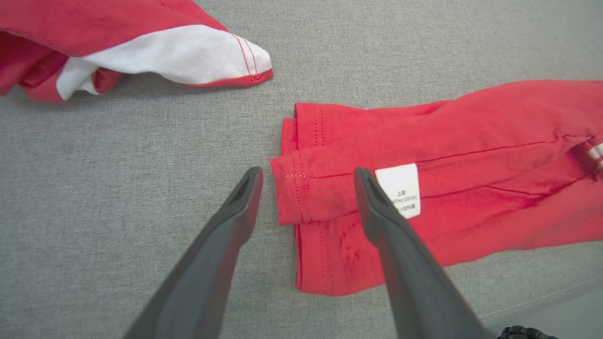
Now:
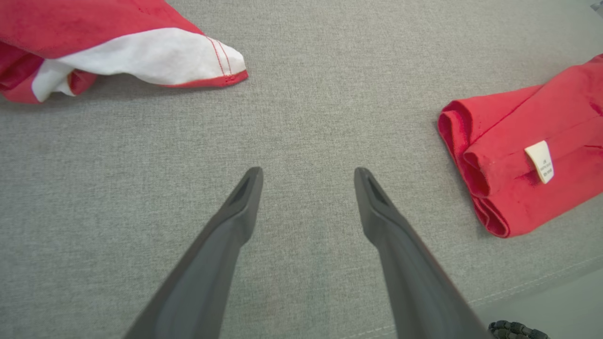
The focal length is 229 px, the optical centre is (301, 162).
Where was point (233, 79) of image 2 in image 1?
[259, 78]
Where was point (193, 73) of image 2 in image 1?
[219, 72]
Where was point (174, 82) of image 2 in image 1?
[200, 81]
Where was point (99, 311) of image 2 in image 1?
[125, 315]
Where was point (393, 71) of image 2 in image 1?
[421, 71]
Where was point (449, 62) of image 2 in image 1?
[479, 62]
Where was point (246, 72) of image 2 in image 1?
[271, 71]
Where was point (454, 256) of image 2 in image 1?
[484, 265]
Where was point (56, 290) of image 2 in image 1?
[81, 292]
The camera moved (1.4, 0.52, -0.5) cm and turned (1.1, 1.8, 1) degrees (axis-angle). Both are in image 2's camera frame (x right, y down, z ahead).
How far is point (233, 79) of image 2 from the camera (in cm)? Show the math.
Same point in image 1: (259, 78)
Lens distortion: small
With the camera's turn undone = (259, 78) rotated by (-1.1, -1.8, -1) degrees = (250, 83)
Shift in x = 250 - 233 = 17 px
Pixels from centre = 250 - 301 = -51 px
Depth = (focal length × move right - pixels from centre × move ahead) / shift = (229 × 1.4 - (-51) × (-0.5)) / 17 = (320.6 - 25.5) / 17 = 295.1 / 17 = 17.4 cm
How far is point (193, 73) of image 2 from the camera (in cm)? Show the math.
Same point in image 1: (219, 72)
Lens distortion: small
With the camera's turn undone = (219, 72) rotated by (-1.1, -1.8, -1) degrees = (210, 78)
Shift in x = 210 - 193 = 17 px
Pixels from centre = 210 - 301 = -91 px
Depth = (focal length × move right - pixels from centre × move ahead) / shift = (229 × 1.4 - (-91) × (-0.5)) / 17 = (320.6 - 45.5) / 17 = 275.1 / 17 = 16.2 cm
